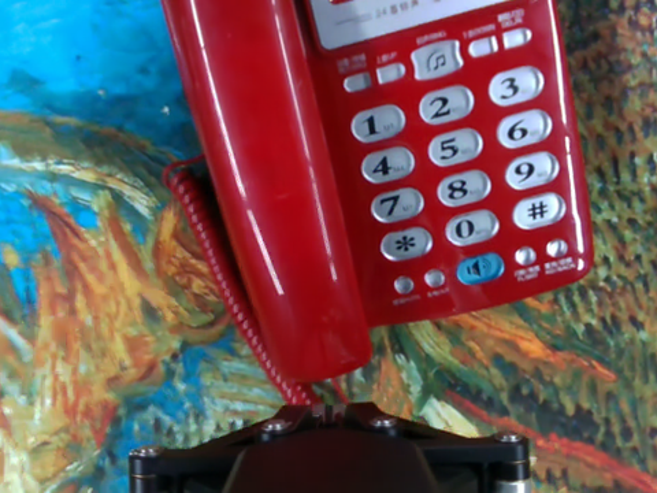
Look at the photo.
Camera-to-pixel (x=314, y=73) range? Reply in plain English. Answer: It's roughly 268 mm from the lens.
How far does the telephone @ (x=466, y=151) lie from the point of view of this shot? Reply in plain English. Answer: 272 mm, roughly.
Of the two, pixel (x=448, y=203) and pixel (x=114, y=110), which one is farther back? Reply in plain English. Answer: That would be pixel (x=114, y=110).
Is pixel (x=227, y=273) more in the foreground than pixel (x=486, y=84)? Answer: No.
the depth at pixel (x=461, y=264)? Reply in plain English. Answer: 284 mm from the camera.
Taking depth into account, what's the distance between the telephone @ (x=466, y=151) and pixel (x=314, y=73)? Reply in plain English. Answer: They're about 74 mm apart.
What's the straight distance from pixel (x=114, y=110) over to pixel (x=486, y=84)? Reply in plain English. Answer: Somewhere around 187 mm.
